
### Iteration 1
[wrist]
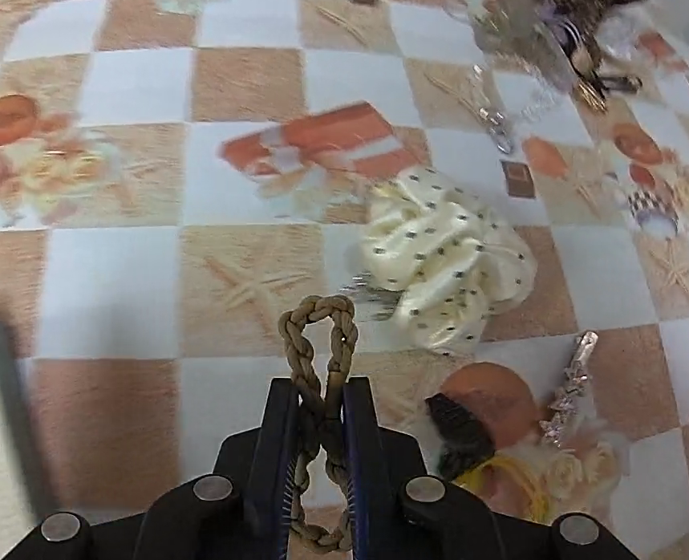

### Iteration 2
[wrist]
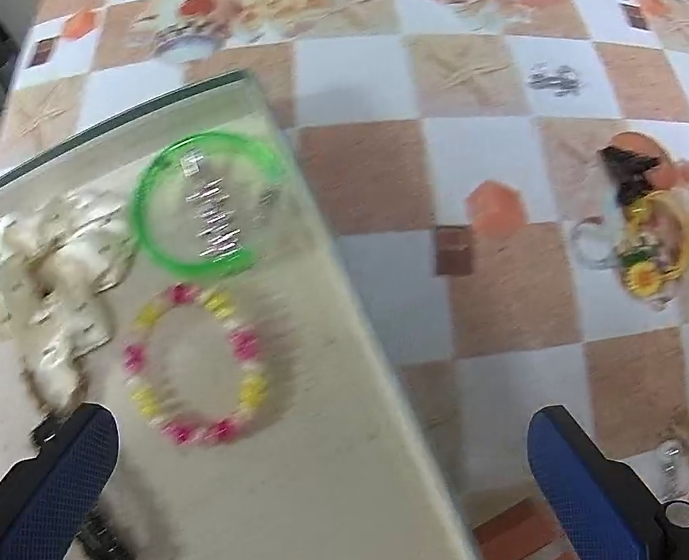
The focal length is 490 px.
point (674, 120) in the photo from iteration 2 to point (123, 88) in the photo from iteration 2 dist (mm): 354

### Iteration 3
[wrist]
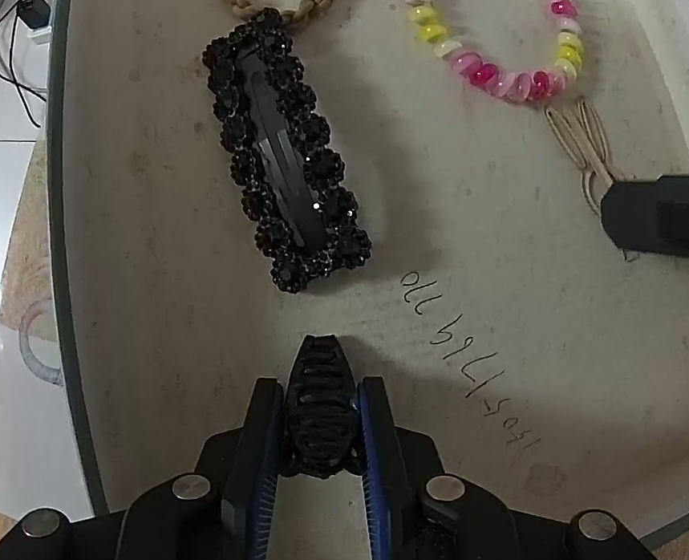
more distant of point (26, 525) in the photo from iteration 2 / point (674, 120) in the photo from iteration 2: point (674, 120) in the photo from iteration 2

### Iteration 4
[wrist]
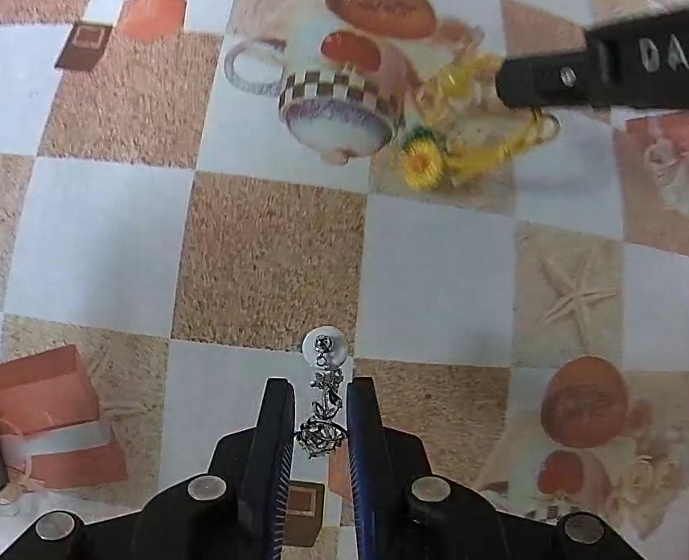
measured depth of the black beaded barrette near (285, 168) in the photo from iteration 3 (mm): 124

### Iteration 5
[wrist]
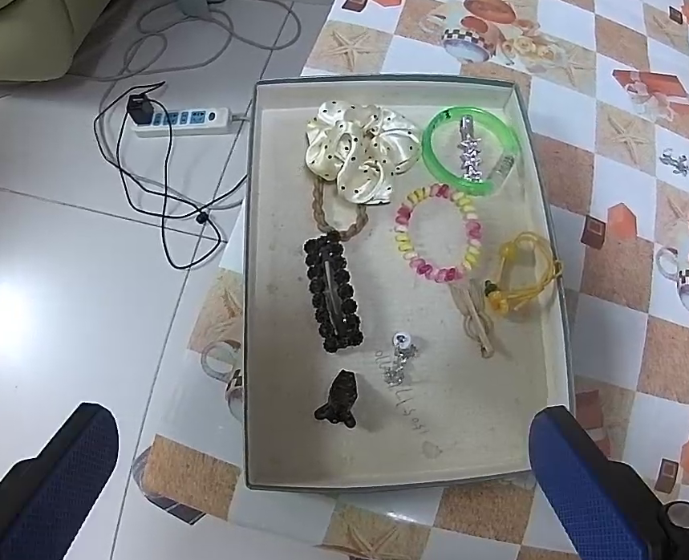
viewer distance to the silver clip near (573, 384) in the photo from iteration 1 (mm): 226
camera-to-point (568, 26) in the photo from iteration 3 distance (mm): 141
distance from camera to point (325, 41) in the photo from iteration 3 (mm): 141
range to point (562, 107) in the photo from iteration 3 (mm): 144
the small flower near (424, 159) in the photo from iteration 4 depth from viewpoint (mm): 186
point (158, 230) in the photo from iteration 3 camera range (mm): 134
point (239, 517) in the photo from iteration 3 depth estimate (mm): 75
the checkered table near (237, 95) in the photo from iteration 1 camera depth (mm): 261
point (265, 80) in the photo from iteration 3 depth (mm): 128
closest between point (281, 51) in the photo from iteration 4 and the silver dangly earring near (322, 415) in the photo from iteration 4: silver dangly earring near (322, 415) in the photo from iteration 4
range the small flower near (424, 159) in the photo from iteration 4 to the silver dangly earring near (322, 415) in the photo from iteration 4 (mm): 106
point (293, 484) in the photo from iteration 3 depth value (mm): 129
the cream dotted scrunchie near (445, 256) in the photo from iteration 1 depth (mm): 189
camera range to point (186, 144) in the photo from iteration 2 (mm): 237
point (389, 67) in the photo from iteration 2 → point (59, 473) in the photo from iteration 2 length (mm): 261
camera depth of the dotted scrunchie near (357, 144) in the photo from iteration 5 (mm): 314
